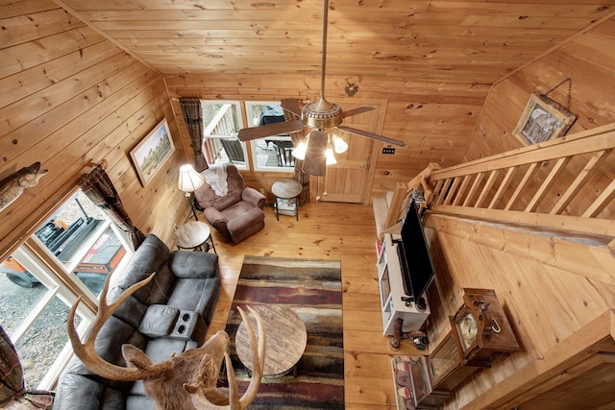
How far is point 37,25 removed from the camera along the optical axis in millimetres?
2031

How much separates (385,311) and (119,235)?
10.6 ft

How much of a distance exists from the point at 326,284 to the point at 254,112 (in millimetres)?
3025

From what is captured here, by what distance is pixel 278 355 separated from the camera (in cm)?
253

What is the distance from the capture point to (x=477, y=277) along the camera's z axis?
2.20 meters

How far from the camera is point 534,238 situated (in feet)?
5.24

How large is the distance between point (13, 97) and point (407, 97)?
401cm

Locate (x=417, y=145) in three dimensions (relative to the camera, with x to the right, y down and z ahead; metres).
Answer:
(1.71, -0.93, 4.17)

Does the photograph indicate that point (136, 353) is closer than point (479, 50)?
Yes

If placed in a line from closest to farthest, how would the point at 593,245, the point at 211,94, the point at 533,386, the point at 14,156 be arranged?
the point at 593,245
the point at 533,386
the point at 14,156
the point at 211,94

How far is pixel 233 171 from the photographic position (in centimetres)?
442

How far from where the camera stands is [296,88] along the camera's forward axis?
382 cm

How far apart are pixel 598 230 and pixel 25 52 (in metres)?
3.70

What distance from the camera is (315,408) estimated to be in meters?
2.62

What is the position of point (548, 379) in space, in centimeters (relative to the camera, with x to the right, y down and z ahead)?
(130, 94, 145)

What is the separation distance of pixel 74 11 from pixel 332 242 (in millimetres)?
3816

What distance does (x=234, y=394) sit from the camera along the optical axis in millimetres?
1247

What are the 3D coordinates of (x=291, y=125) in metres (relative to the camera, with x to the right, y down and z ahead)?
(-0.09, -0.46, 1.54)

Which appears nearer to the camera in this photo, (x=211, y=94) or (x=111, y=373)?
(x=111, y=373)

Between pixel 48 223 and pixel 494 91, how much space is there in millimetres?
5334

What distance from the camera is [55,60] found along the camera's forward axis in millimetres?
2195

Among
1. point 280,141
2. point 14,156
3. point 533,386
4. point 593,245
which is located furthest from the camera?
point 280,141

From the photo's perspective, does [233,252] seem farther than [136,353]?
Yes
